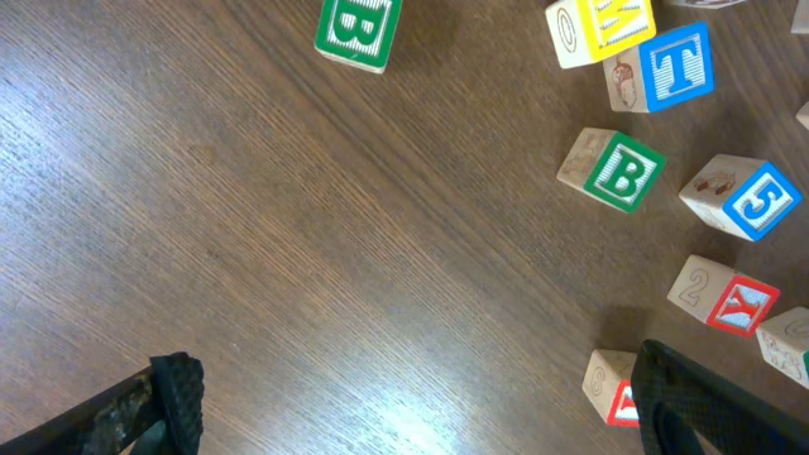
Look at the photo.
From the wrist camera, does the block at pixel (740, 195) show up left or right of the gripper? Right.
How far away along the pointing direction is the block at pixel (740, 195) from the gripper fingertips? 0.114 metres.
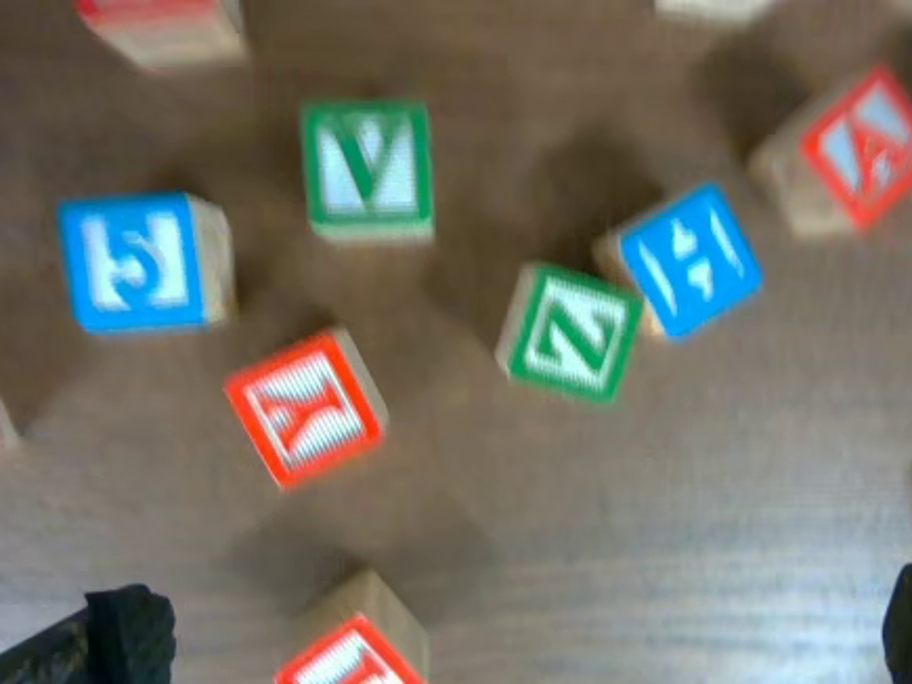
From the wrist camera, does the block at pixel (145, 242) show up left or right of the gripper? Left.
How far away along the pointing direction is the block at pixel (145, 242) from the gripper fingertips? 0.089 metres.
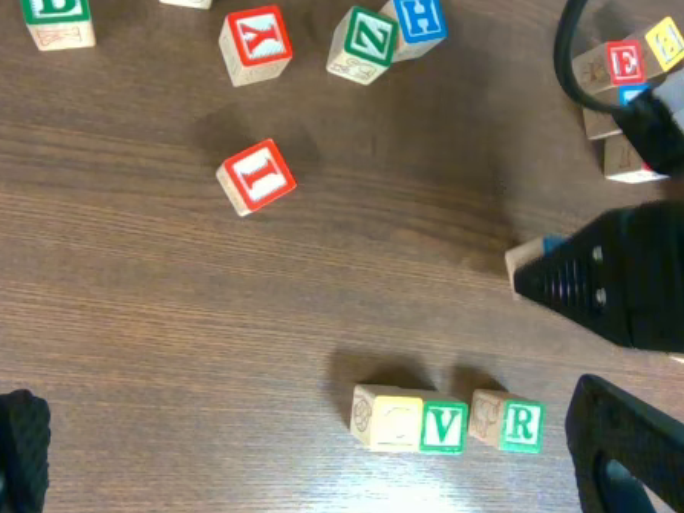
From the wrist camera, does the yellow block at pixel (664, 39) show up left or right of the gripper? Right.
How far away along the pointing direction is the yellow block at pixel (664, 39) from the gripper fingertips? 0.309 metres.
